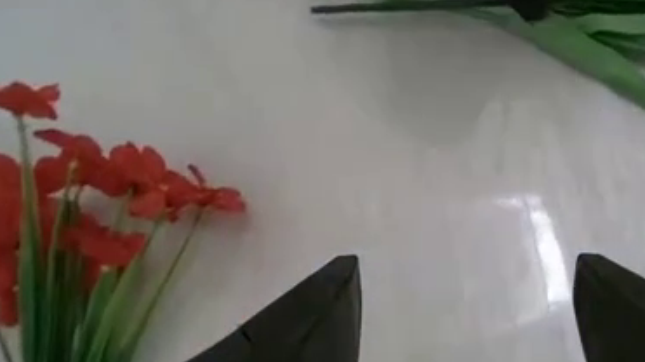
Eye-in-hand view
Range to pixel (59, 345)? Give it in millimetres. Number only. 258
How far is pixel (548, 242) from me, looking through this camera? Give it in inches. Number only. 10.1
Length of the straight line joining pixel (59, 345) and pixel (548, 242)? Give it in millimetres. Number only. 222
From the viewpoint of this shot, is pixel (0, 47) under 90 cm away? yes
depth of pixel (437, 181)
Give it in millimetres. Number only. 277
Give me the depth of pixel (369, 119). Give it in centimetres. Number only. 29.4
